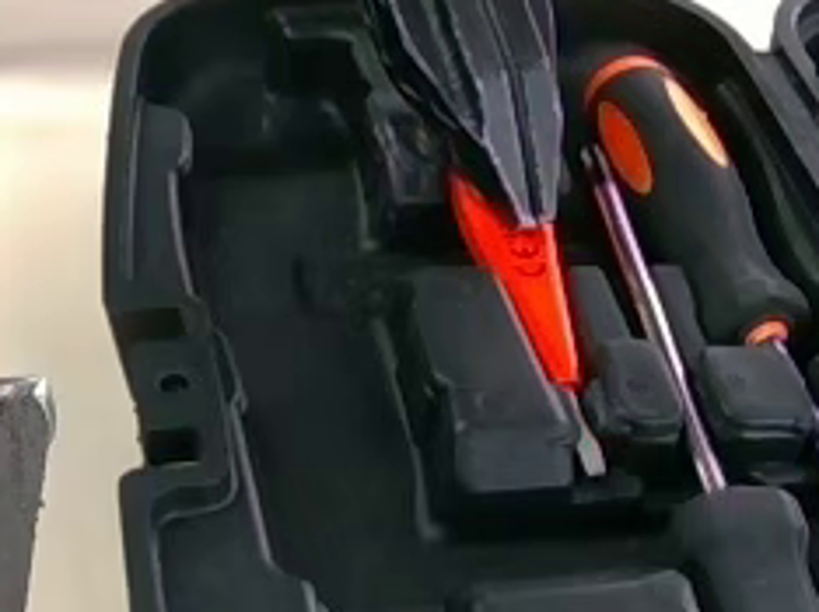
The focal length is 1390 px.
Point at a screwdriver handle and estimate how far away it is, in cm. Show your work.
Position in the image: (663, 148)
Opposite edges: (644, 226), (736, 177)
Size in the image = √((736 - 644)² + (226 - 177)²) = 104 px
Physical size ≈ 2.0 cm
Distance from the camera = focal length × physical size / size in the image = 1390 × 2.0 / 104 = 26.7 cm
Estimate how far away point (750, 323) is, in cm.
24.8
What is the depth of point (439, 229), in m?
0.266
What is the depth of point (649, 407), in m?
0.229
